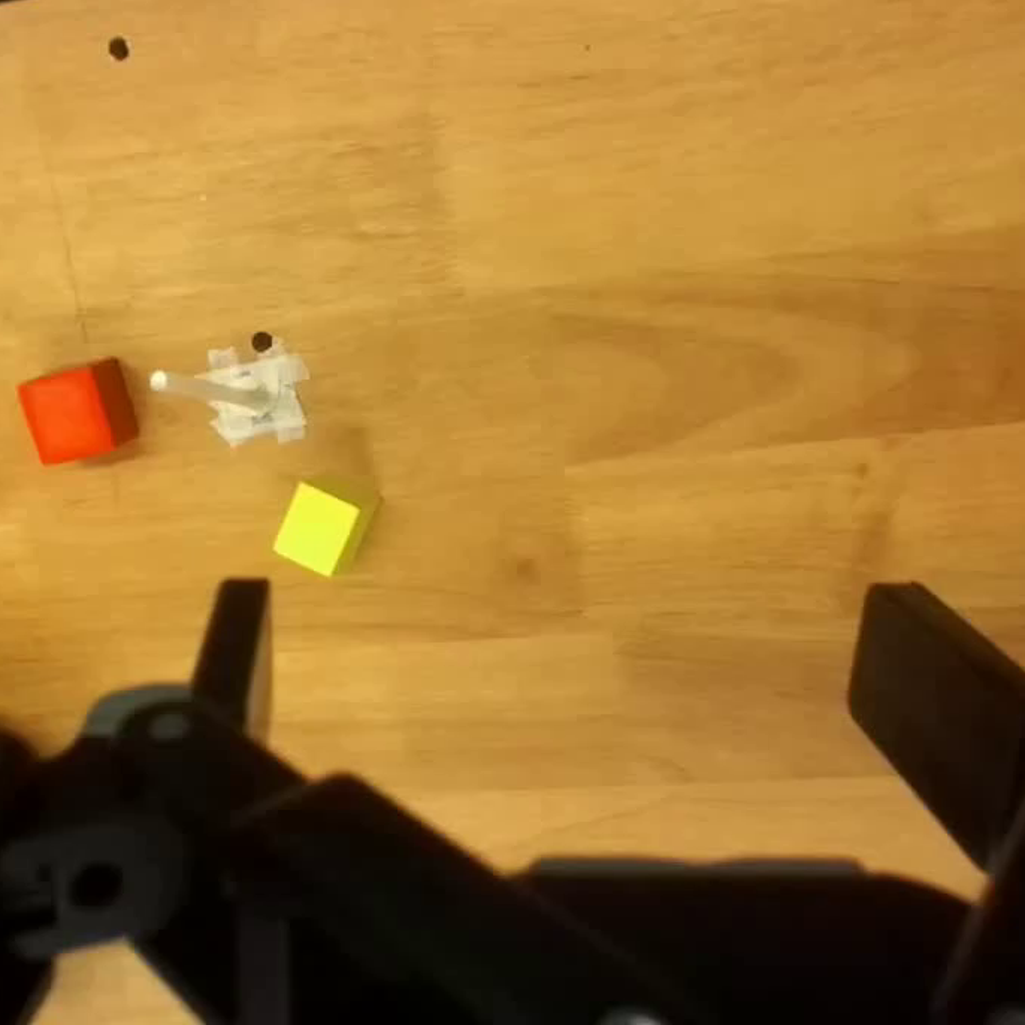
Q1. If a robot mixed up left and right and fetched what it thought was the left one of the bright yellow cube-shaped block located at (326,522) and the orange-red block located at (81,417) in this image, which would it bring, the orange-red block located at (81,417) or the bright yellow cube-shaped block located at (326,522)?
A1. the bright yellow cube-shaped block

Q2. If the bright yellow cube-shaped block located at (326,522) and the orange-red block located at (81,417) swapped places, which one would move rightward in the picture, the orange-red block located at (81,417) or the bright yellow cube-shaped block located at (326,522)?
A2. the orange-red block

